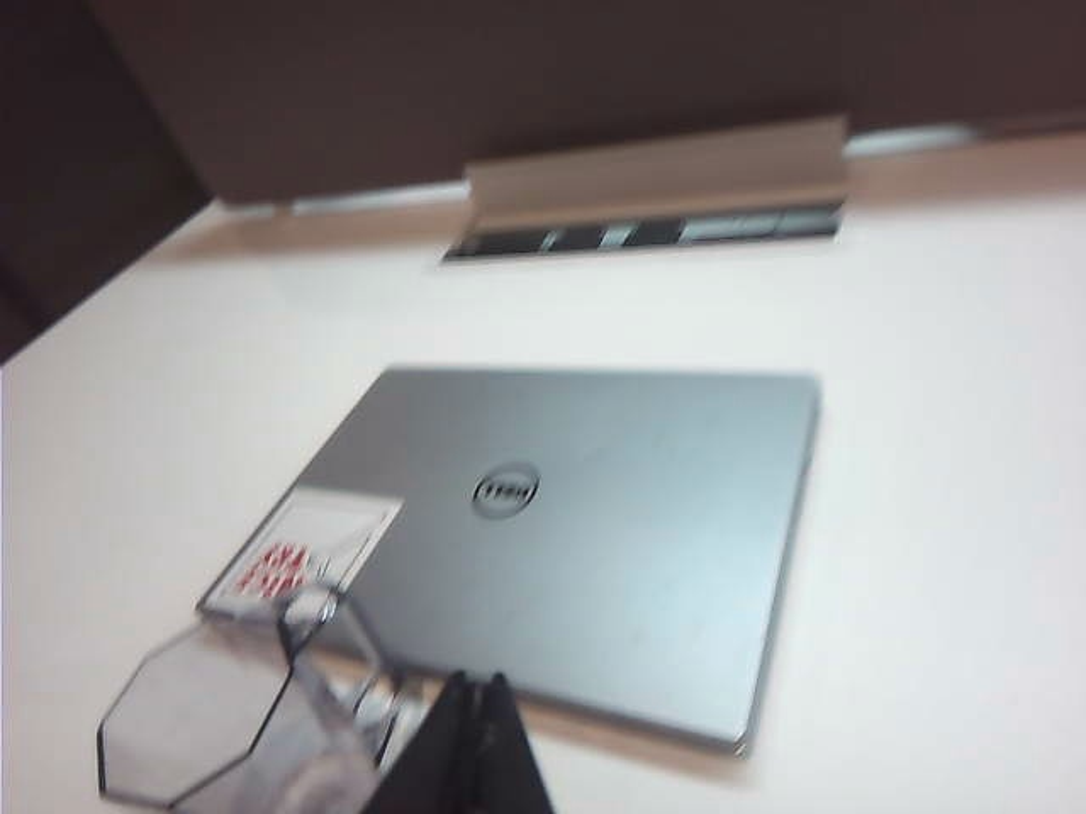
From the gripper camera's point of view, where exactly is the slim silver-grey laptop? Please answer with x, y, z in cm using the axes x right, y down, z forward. (1.8, 7.2, 40.3)
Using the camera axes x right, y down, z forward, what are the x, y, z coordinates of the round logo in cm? (-2.7, 4.9, 45.3)
